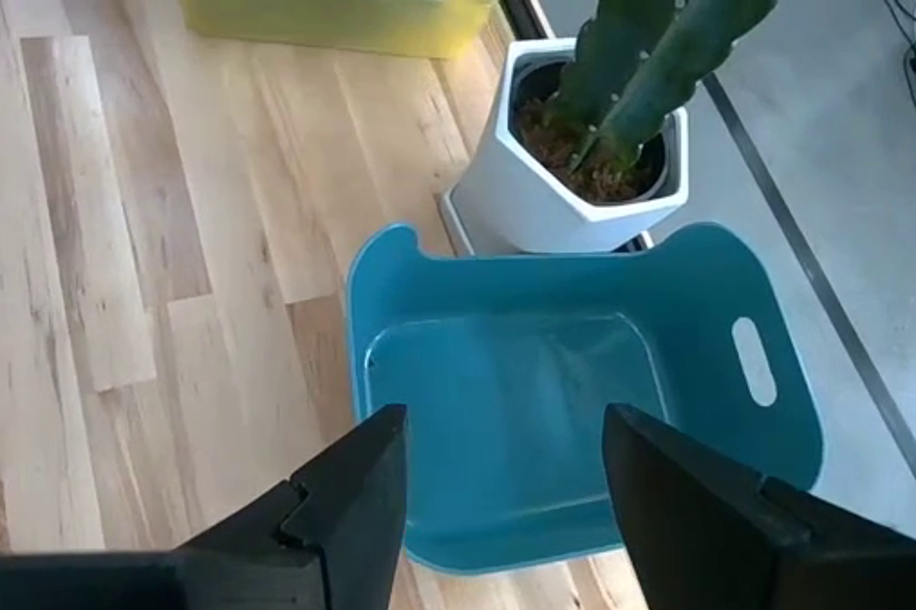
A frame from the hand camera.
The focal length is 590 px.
In the direction the fingers point, how far is the teal plastic tub at [412, 325] ahead of the jaws? I need it in cm. Number only.

30

How big is the sideways gap from the hand to the teal plastic tub at [412, 325], and which way? I need it in cm.

5 to the left

